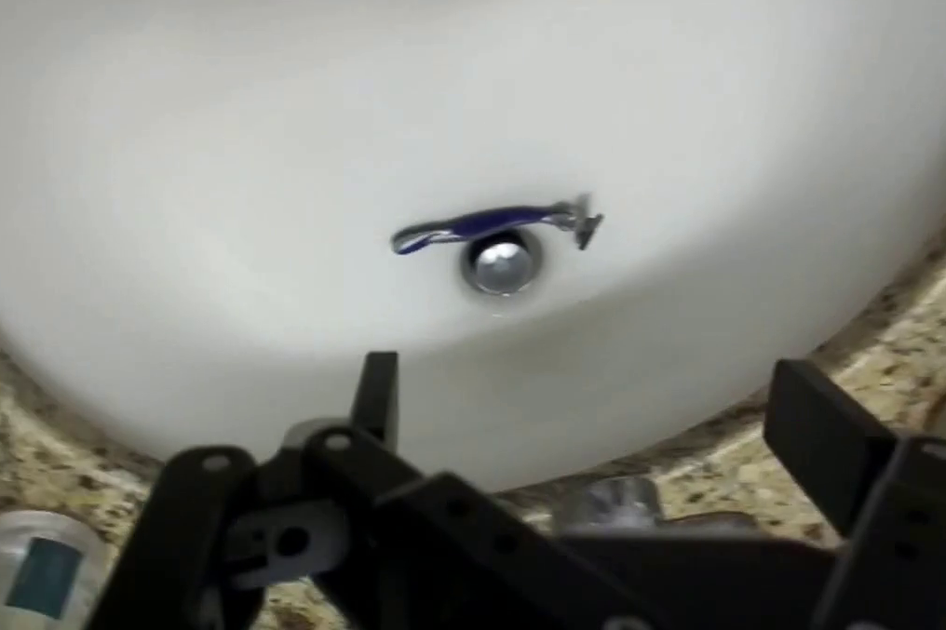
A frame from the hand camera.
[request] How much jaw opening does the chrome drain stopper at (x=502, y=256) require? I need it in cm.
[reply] 5.1 cm.
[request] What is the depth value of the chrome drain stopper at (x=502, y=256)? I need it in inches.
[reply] 17.1 in.
